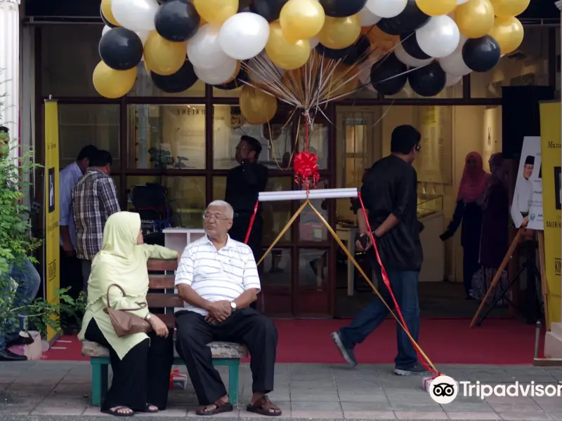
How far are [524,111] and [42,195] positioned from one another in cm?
462

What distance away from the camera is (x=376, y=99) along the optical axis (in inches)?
385

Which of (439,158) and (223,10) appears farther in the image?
(439,158)

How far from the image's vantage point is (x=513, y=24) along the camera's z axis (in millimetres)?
7107

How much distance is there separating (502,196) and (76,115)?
14.6ft

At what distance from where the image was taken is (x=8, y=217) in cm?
626

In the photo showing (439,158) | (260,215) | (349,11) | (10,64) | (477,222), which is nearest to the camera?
(349,11)

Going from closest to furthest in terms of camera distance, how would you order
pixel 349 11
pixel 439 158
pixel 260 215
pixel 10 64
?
pixel 349 11
pixel 10 64
pixel 260 215
pixel 439 158

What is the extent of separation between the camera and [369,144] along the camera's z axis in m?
12.9

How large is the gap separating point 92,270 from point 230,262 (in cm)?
93

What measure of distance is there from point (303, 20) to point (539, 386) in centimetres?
315

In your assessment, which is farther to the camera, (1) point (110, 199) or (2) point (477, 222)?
(2) point (477, 222)

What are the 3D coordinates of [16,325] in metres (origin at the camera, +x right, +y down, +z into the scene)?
(-1.85, 0.80, 6.84)

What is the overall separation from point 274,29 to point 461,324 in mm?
4463

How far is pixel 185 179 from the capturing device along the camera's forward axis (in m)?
9.86

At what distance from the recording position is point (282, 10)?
6.31 meters

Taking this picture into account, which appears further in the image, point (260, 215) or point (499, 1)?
point (260, 215)

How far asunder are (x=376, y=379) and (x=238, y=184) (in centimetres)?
254

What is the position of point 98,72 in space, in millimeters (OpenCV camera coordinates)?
(-1275, -965, 6835)

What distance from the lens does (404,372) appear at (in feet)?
24.6

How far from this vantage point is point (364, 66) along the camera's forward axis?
7.44 meters

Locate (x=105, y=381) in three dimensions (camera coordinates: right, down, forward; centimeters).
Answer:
(-119, 116, 661)

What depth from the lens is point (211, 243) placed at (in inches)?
264
